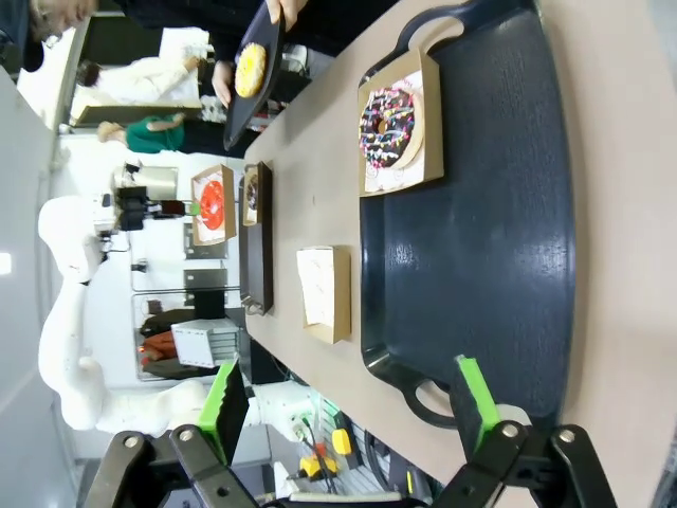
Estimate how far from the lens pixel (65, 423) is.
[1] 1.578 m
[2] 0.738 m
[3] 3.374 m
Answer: [3] 3.374 m
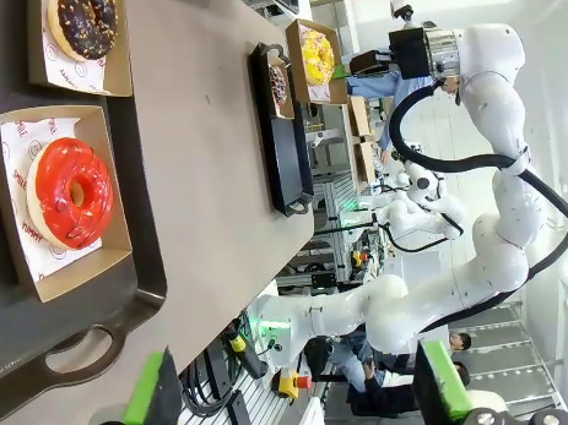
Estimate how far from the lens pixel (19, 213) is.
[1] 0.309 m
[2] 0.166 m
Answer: [1] 0.309 m
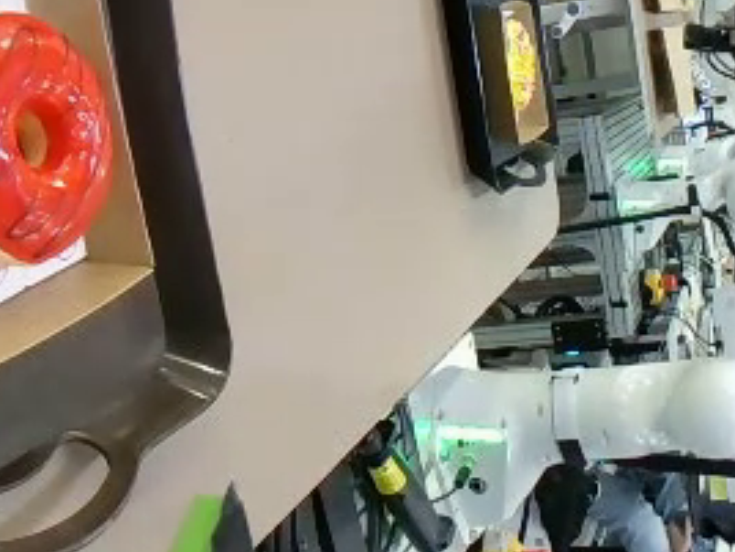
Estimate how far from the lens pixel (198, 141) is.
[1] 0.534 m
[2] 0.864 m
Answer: [1] 0.534 m
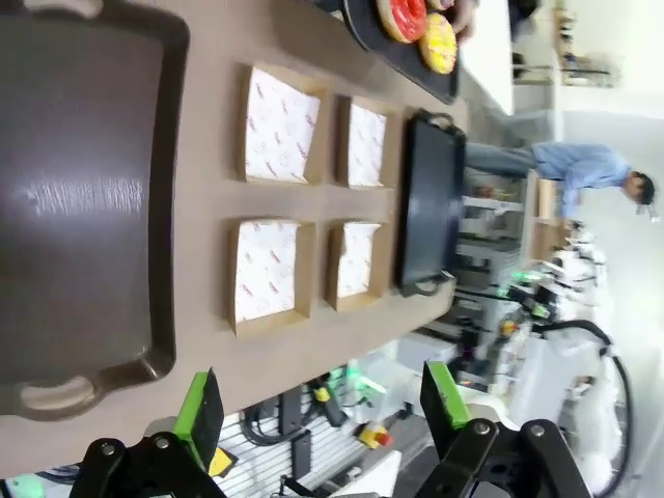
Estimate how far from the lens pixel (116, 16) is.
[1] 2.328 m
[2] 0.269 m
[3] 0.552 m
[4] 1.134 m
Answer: [2] 0.269 m
